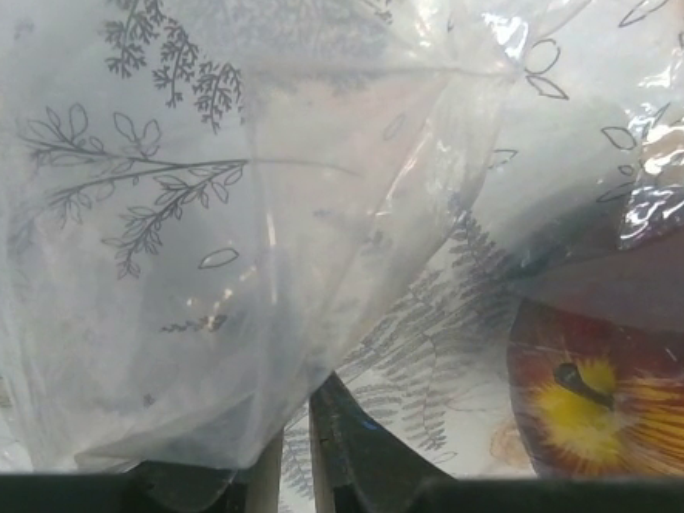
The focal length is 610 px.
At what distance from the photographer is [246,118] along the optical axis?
4.27 inches

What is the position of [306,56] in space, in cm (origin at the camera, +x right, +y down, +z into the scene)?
(-0.6, -3.4, 10.5)

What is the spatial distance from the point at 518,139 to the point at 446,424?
0.302ft

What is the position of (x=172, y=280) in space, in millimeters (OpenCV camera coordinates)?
(-36, 5, 125)

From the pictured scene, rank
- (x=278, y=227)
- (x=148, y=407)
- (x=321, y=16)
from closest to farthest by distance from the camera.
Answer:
(x=321, y=16)
(x=278, y=227)
(x=148, y=407)

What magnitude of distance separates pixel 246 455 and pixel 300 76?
0.209 feet

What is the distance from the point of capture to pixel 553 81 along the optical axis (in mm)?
120

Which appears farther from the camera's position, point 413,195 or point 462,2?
point 413,195

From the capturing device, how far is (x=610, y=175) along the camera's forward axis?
0.139 meters

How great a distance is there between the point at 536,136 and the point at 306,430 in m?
0.099

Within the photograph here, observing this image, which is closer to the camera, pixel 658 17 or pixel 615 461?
pixel 658 17

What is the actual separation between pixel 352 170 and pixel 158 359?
0.208 ft

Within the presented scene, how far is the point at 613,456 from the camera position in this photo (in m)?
0.139

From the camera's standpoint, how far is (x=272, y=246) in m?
0.127

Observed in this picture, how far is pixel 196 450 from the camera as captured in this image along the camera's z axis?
0.086 meters

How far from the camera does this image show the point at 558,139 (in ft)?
0.423

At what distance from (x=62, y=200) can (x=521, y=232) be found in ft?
0.322

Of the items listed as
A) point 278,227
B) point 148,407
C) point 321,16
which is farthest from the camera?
point 148,407

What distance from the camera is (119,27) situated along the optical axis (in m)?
0.094

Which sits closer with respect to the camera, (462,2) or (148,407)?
(462,2)

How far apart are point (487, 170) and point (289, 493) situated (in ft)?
0.387

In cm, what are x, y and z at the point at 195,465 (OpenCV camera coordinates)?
(-2.0, 2.8, 8.0)

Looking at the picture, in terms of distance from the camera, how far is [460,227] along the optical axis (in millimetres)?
137
